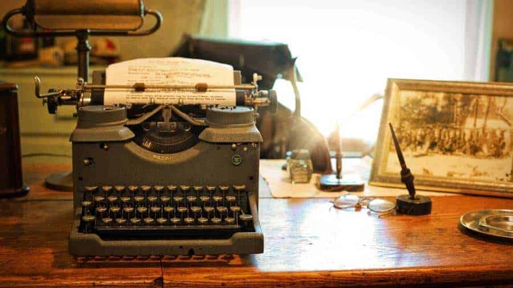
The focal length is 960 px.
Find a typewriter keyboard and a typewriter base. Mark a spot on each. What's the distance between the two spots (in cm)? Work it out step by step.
Typewriter keyboard: at (165, 210), depth ≈ 145.3 cm
Typewriter base: at (166, 245), depth ≈ 139.2 cm
Gap across the image ≈ 4.6 cm
Depth gap = 145.3 - 139.2 = 6.1 cm
Straight-line distance = √(gap across the image² + depth gap²) = √(4.6² + 6.1²) = 7.6 cm
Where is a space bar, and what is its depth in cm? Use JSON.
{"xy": [169, 231], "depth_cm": 143.8}
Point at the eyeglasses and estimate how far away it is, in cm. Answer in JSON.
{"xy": [364, 203], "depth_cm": 169.7}
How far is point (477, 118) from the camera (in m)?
1.812
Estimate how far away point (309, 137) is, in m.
1.893
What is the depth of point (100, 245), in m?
1.383
